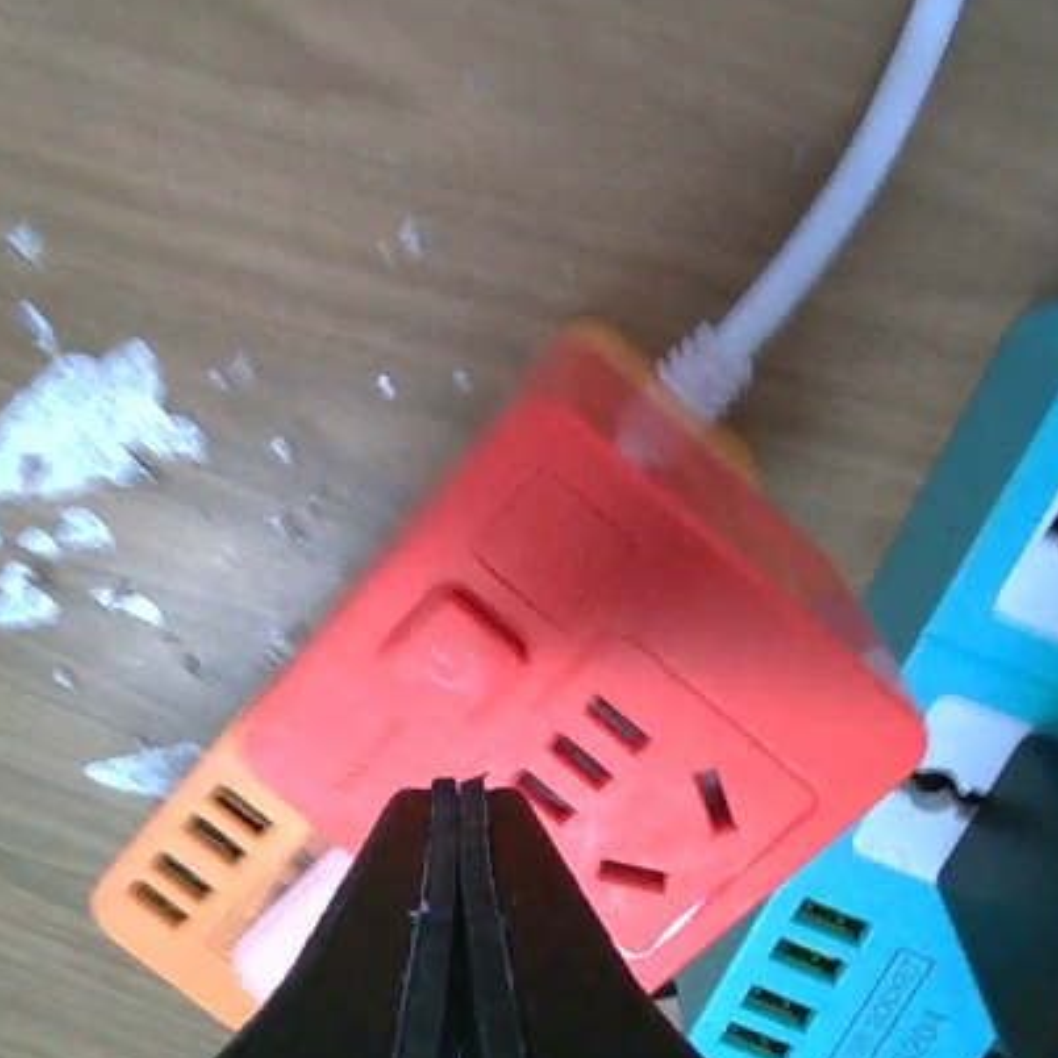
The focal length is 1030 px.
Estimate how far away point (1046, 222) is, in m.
0.173
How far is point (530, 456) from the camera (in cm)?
10.9
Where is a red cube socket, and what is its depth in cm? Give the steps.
Pixel: (601, 630)
Opposite edges: (405, 530), (795, 867)
Span in pixels = √((795 - 405)² + (867 - 530)²) = 515 px
Actual span ≈ 5.8 cm
Distance = focal length · actual span / span in pixels = 1030 · 5.8 / 515 = 11.6 cm
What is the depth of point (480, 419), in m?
0.201
